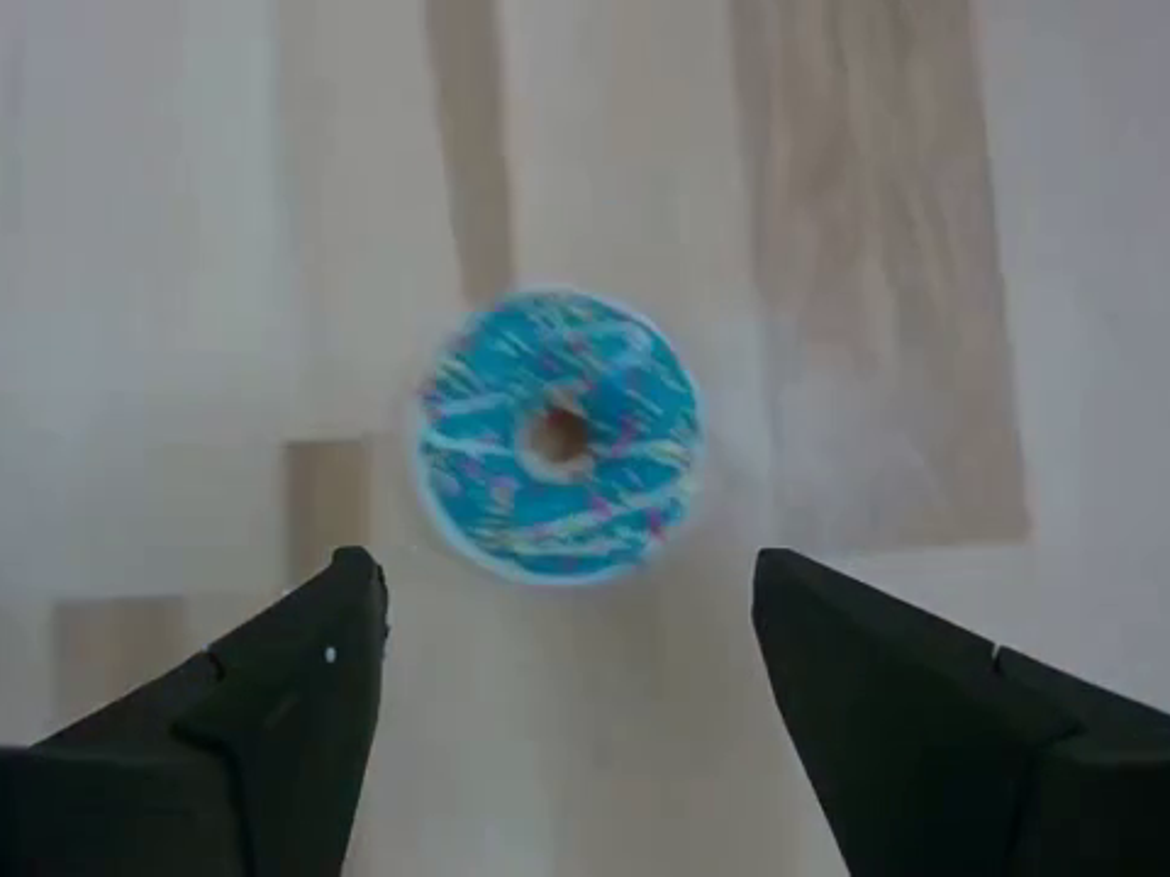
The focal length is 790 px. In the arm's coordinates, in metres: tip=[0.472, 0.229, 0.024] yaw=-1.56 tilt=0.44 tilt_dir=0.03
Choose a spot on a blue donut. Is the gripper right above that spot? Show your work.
Blue donut: at (552, 522)
Going straight down, the gripper lands at: (566, 569)
Gap right in the image ≈ -0.002 m
Gap up in the image ≈ 0.007 m
Image right, in the arm's axes = (cos(yaw), sin(yaw)) = (cos(-1.56), sin(-1.56)) = (0.011, -1.000)
Image up, in the arm's axes = (-sin(yaw), cos(yaw)) = (1.000, 0.011)
Move = gap right × image right + gap up × image up = -0.002 × (0.011, -1.000) + 0.007 × (1.000, 0.011) = (0.007, 0.002) m
Goal = tip + move = (0.472, 0.229) + (0.007, 0.002) = (0.479, 0.231) m
Distance to move = √(0.007² + 0.002²) = 0.007 m
Lined up (within 0.02 m)? 0.007 < 0.02, so yes
